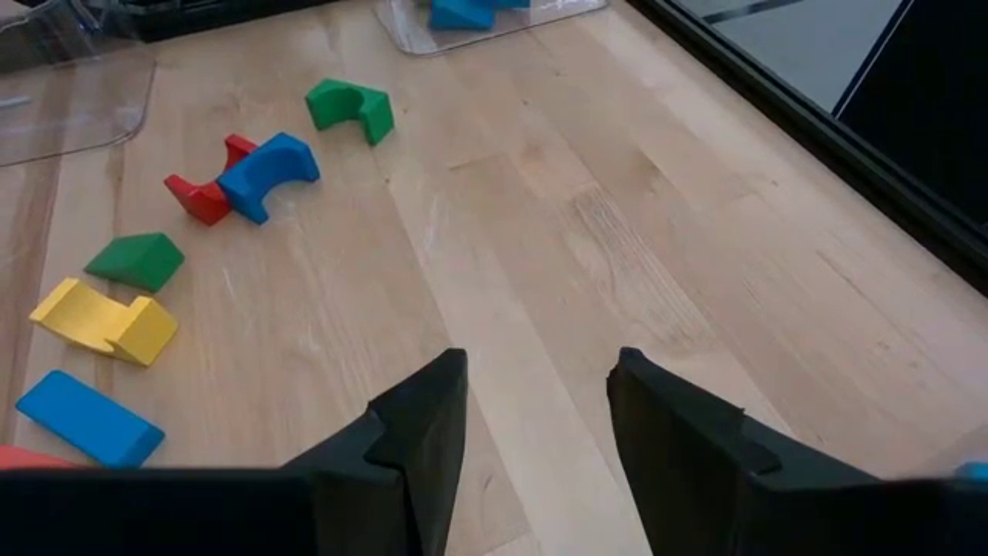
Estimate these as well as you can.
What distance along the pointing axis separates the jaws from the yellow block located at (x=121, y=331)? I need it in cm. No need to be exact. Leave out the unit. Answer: 14
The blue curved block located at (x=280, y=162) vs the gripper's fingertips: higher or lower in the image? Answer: Higher.
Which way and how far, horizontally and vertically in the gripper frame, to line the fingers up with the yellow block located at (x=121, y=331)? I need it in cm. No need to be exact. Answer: left 21 and down 6
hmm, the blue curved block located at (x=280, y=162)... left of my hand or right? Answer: left
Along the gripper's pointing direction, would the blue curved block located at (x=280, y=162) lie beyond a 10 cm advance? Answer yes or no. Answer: Yes.
